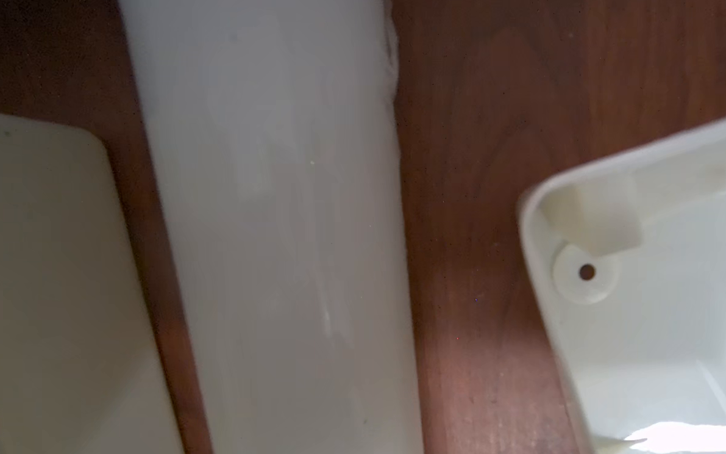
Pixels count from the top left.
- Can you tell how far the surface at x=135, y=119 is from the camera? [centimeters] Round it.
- 16 centimeters.
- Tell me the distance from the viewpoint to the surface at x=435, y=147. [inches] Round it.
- 5 inches.
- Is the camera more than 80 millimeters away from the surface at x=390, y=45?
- Yes.
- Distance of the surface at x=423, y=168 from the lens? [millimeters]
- 127 millimeters.
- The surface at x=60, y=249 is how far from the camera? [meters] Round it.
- 0.14 meters.
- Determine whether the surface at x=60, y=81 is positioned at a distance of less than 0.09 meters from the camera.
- No.
